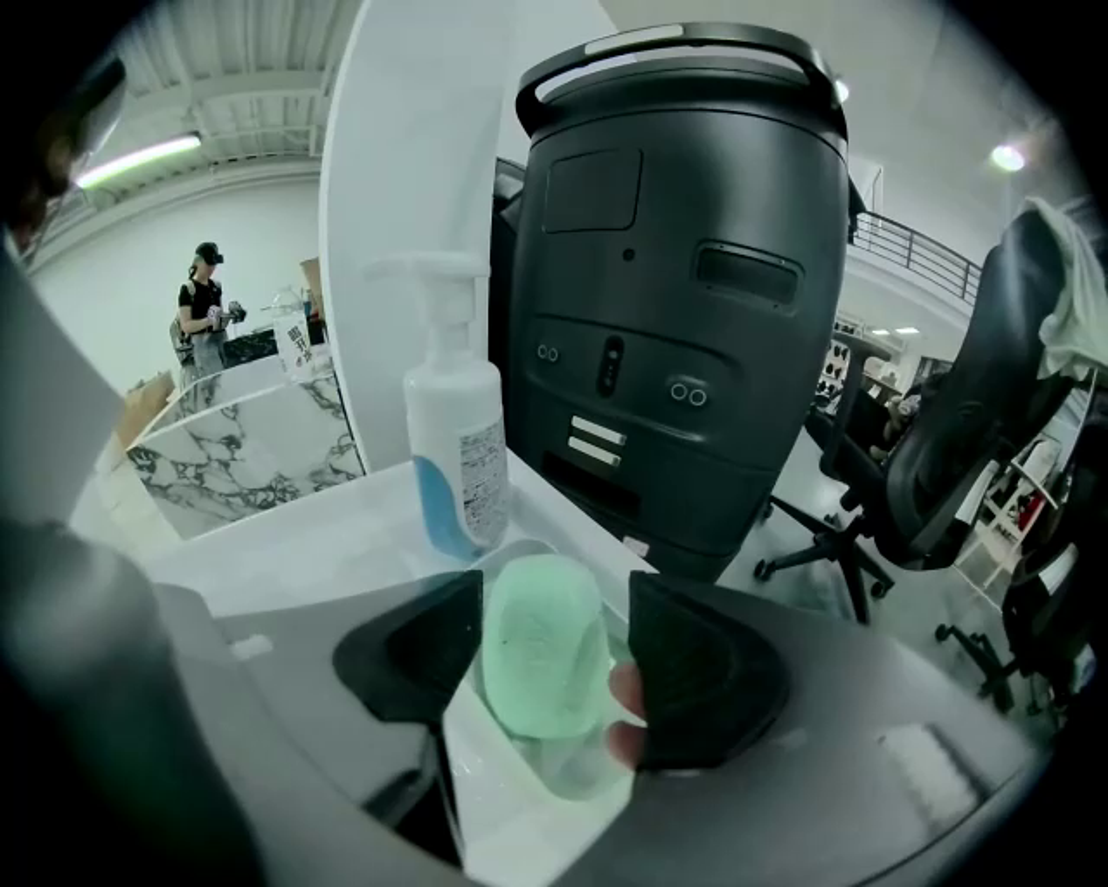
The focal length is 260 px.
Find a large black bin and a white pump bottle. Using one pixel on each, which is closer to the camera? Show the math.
Large black bin: at (684, 293), depth ≈ 26.6 cm
White pump bottle: at (456, 456), depth ≈ 11.2 cm
Comparison: 11.2 < 26.6
Answer: white pump bottle
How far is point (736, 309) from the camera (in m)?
0.242
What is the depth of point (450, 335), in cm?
10.1
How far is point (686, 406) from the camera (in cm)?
31.8
